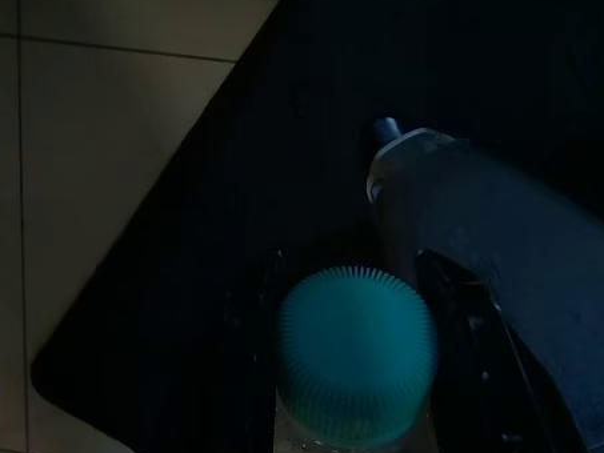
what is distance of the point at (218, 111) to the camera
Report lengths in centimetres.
61.4 centimetres
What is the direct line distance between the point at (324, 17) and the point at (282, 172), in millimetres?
179 millimetres
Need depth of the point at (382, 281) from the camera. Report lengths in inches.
3.7 inches
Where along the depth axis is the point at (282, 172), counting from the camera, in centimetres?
61.9 centimetres
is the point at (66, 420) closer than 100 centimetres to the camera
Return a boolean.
true
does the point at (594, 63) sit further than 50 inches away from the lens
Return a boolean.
false
